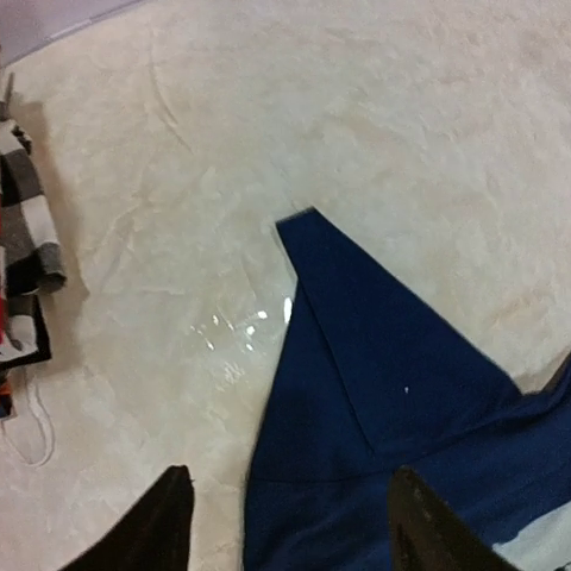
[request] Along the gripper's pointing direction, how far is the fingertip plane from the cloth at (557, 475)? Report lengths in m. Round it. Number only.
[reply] 0.09
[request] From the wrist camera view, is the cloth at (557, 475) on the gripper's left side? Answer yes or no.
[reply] No
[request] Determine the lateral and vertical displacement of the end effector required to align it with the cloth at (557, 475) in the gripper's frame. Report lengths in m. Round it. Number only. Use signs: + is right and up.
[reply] [0.20, -0.14]
